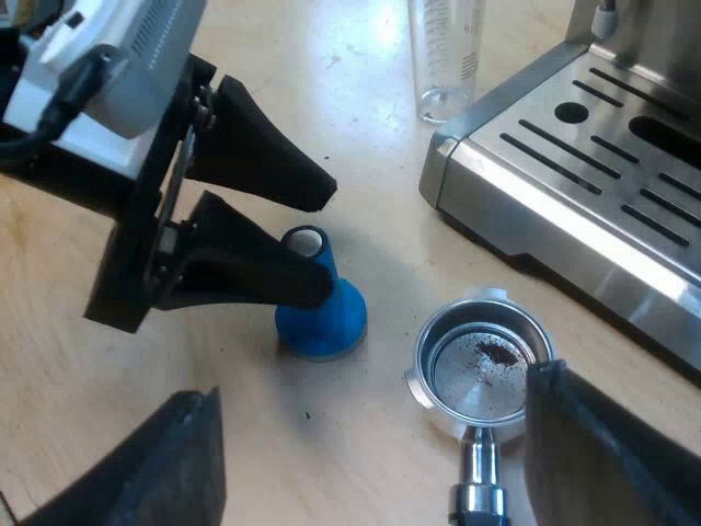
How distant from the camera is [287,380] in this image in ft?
1.174

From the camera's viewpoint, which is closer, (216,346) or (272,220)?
(216,346)

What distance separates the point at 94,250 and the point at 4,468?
143mm

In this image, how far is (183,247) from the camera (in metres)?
0.255

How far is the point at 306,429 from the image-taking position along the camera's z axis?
0.340 metres

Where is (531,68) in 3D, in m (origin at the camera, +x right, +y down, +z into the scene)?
(0.106, -0.127, 0.415)

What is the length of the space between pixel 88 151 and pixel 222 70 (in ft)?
0.982

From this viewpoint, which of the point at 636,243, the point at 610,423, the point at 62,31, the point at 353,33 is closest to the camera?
the point at 610,423

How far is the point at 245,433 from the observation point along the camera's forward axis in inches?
13.45

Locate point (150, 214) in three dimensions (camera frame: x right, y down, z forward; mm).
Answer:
(-81, -24, 261)

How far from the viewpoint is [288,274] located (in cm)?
28.7

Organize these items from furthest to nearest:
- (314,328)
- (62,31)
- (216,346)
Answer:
(216,346), (314,328), (62,31)

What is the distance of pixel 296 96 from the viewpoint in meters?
0.505

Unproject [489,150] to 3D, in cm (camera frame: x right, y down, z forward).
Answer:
(7.1, -6.9, 37.0)

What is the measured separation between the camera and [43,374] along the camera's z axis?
1.227 ft

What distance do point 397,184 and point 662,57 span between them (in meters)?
0.171

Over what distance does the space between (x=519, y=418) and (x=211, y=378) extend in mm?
172

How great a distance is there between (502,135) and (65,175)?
0.229m

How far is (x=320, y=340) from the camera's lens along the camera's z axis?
35.3 cm

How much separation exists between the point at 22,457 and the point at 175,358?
89mm

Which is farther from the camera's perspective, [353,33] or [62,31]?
[353,33]

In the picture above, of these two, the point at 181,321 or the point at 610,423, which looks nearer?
the point at 610,423

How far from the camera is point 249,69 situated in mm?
531
